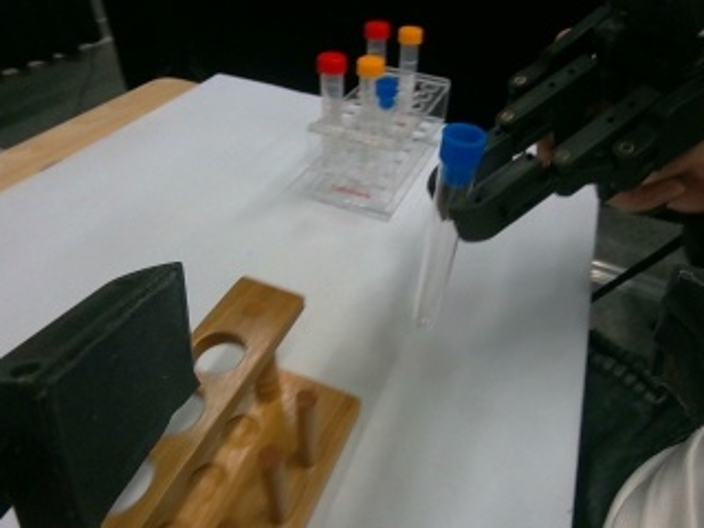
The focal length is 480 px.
What depth does the camera see the blue cap at pixel x=463, y=137 at? Answer: Roughly 183 millimeters.
width of the blue cap at pixel x=463, y=137? Answer: Roughly 14 millimeters.
real length of the blue cap at pixel x=463, y=137? Answer: Roughly 24 millimeters.
